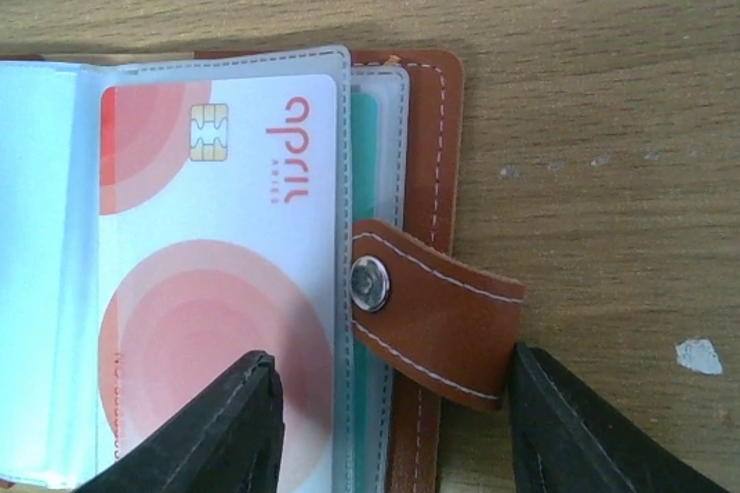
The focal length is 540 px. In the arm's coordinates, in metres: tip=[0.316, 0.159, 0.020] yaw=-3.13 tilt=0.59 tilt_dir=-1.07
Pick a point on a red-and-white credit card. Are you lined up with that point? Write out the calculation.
Red-and-white credit card: at (213, 278)
Where the gripper would land: (396, 380)
Gap right in the image ≈ -0.037 m
Gap up in the image ≈ 0.018 m
Image right, in the arm's axes = (cos(yaw), sin(yaw)) = (cos(-3.13), sin(-3.13)) = (-1.000, -0.012)
Image up, in the arm's axes = (-sin(yaw), cos(yaw)) = (0.012, -1.000)
Move = gap right × image right + gap up × image up = -0.037 × (-1.000, -0.012) + 0.018 × (0.012, -1.000) = (0.037, -0.018) m
New position = tip + move = (0.316, 0.159) + (0.037, -0.018) = (0.353, 0.141) m
Length of the move = √(0.037² + (-0.018)²) = 0.041 m
Lined up (within 0.02 m)? 0.041 ≥ 0.02, so no
